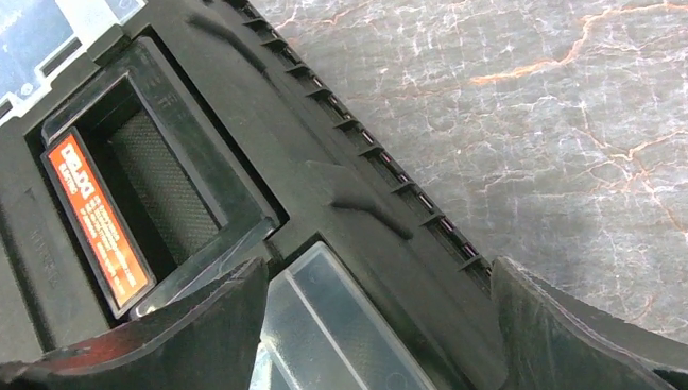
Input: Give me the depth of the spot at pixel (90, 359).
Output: 0.072 m
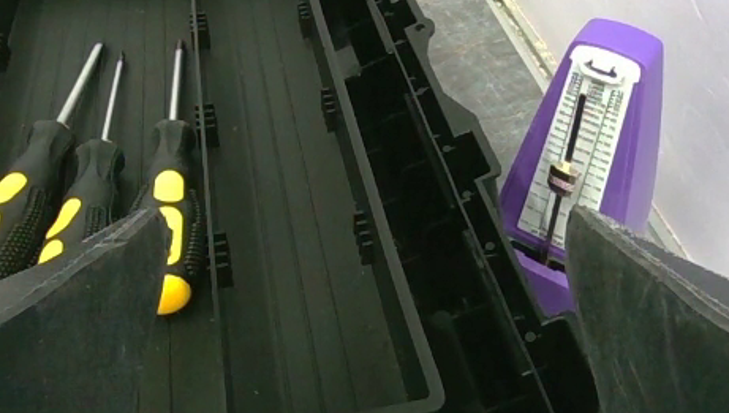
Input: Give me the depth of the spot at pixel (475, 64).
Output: 0.621 m
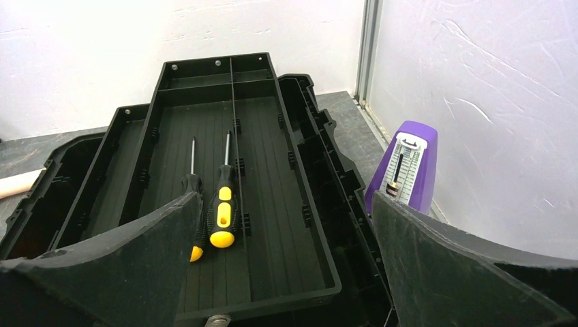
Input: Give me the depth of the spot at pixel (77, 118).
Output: 0.705 m
